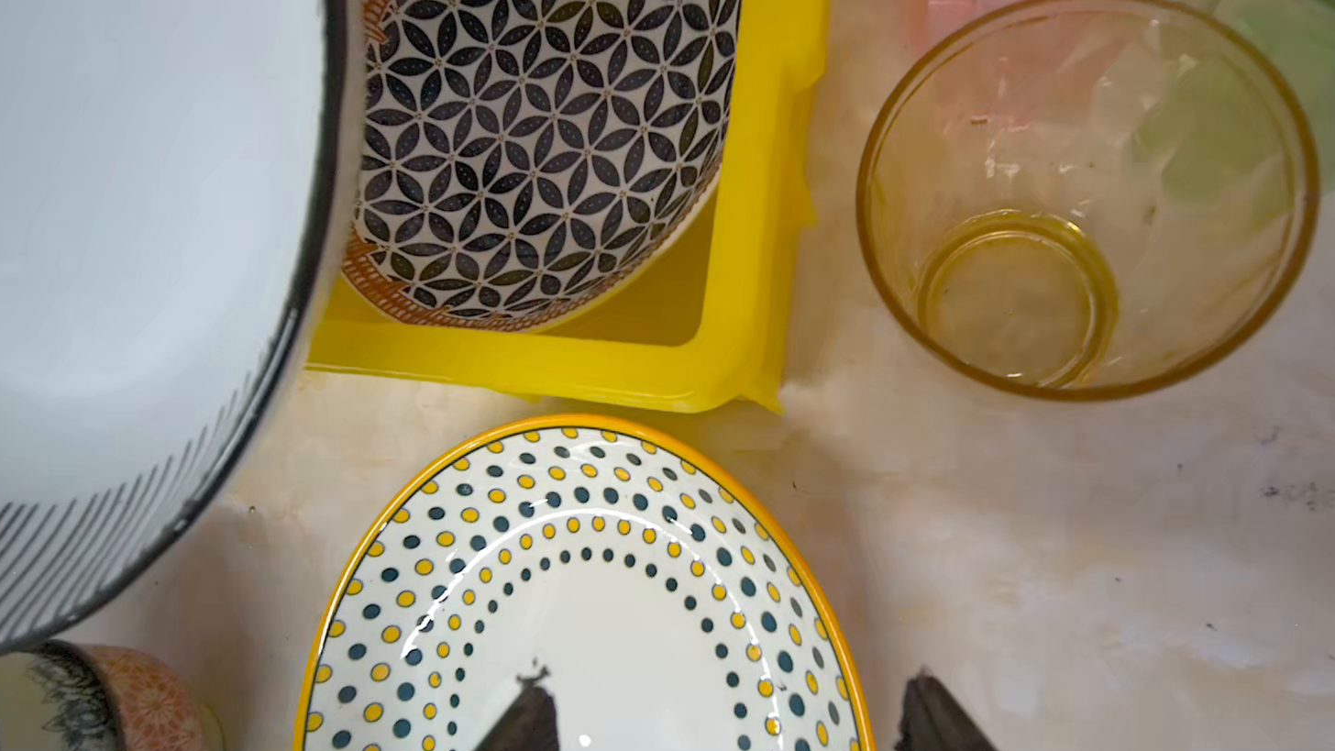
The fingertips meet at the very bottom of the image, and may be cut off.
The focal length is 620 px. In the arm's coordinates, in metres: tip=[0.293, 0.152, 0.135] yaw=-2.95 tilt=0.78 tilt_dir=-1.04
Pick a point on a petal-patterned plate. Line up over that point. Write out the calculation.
Petal-patterned plate: pixel (539, 105)
Going straight down, the gripper lands at: (818, 631)
Error right in the image: about -0.119 m
Error up in the image: about 0.199 m
Image right, in the arm's axes = (cos(yaw), sin(yaw)) = (cos(-2.95), sin(-2.95)) = (-0.982, -0.190)
Image up, in the arm's axes = (-sin(yaw), cos(yaw)) = (0.190, -0.982)
Move = error right * image right + error up * image up = -0.119 * (-0.982, -0.190) + 0.199 * (0.190, -0.982) = (0.155, -0.173) m
Target = tip + move = (0.293, 0.152) + (0.155, -0.173) = (0.448, -0.021) m
Length of the move = sqrt(0.155^2 + (-0.173)^2) = 0.232 m
Lined up to begin with (within 0.02 m)? 0.232 >= 0.02, so no
